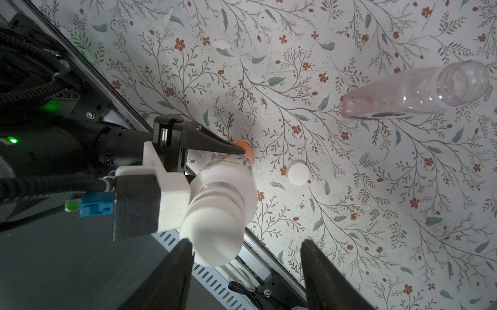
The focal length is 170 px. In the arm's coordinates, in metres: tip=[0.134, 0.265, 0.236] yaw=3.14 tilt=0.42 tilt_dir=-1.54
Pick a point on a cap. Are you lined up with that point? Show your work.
Cap: pixel (212, 239)
Spot straight below the gripper: (247, 240)
Error right in the image ≈ -0.021 m
Error up in the image ≈ 0.003 m
Image right, in the arm's axes = (cos(yaw), sin(yaw)) = (cos(3.14), sin(3.14)) = (-1.000, 0.002)
Image up, in the arm's axes = (-sin(yaw), cos(yaw)) = (-0.002, -1.000)
Move = error right × image right + error up × image up = -0.021 × (-1.000, 0.002) + 0.003 × (-0.002, -1.000) = (0.021, -0.003) m
New position = tip + move = (0.134, 0.265) + (0.021, -0.003) = (0.155, 0.262) m
Length of the move = √(0.021² + (-0.003)²) = 0.021 m
Lined up (within 0.02 m)? 0.021 ≥ 0.02, so no
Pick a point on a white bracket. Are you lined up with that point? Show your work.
White bracket: pixel (172, 187)
Spot straight below the gripper: (247, 240)
Error right in the image ≈ -0.052 m
Error up in the image ≈ 0.027 m
Image right, in the arm's axes = (cos(yaw), sin(yaw)) = (cos(3.14), sin(3.14)) = (-1.000, 0.002)
Image up, in the arm's axes = (-sin(yaw), cos(yaw)) = (-0.002, -1.000)
Move = error right × image right + error up × image up = -0.052 × (-1.000, 0.002) + 0.027 × (-0.002, -1.000) = (0.052, -0.027) m
New position = tip + move = (0.134, 0.265) + (0.052, -0.027) = (0.186, 0.238) m
Length of the move = √(0.052² + (-0.027)²) = 0.059 m
Lined up (within 0.02 m)? 0.059 ≥ 0.02, so no
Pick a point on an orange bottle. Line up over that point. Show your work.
Orange bottle: pixel (226, 185)
Spot straight below the gripper: (247, 240)
Error right in the image ≈ -0.016 m
Error up in the image ≈ 0.026 m
Image right, in the arm's axes = (cos(yaw), sin(yaw)) = (cos(3.14), sin(3.14)) = (-1.000, 0.002)
Image up, in the arm's axes = (-sin(yaw), cos(yaw)) = (-0.002, -1.000)
Move = error right × image right + error up × image up = -0.016 × (-1.000, 0.002) + 0.026 × (-0.002, -1.000) = (0.016, -0.026) m
New position = tip + move = (0.134, 0.265) + (0.016, -0.026) = (0.150, 0.239) m
Length of the move = √(0.016² + (-0.026)²) = 0.031 m
Lined up already (within 0.02 m)? 0.031 ≥ 0.02, so no
